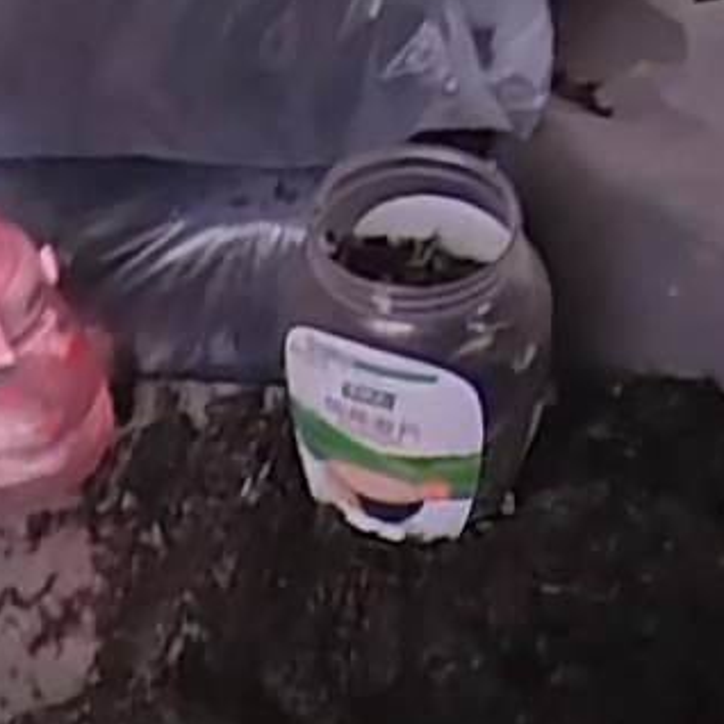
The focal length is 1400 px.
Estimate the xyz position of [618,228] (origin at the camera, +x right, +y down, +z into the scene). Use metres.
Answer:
(0.146, -0.075, 0.811)

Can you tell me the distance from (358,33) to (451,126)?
2.90 inches

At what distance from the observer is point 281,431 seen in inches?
34.20

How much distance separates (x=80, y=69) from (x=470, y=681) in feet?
1.315

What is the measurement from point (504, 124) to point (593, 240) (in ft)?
0.292

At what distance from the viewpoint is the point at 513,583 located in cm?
74.0

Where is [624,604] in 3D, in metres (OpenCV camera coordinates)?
(0.139, 0.128, 0.727)

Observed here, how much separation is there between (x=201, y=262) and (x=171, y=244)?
2.2 centimetres

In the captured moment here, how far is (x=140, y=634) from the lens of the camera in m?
0.804

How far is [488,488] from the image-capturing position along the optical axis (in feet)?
2.577

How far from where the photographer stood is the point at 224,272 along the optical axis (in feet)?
2.850

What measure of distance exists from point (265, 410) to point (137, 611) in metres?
0.154

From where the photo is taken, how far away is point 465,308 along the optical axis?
0.694 meters

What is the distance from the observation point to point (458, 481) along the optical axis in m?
0.771

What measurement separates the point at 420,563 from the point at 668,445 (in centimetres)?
17.5

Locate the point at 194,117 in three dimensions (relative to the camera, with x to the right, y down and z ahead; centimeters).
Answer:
(-9.7, -14.0, 82.8)

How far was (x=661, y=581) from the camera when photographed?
2.412 feet

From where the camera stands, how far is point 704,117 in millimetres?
758
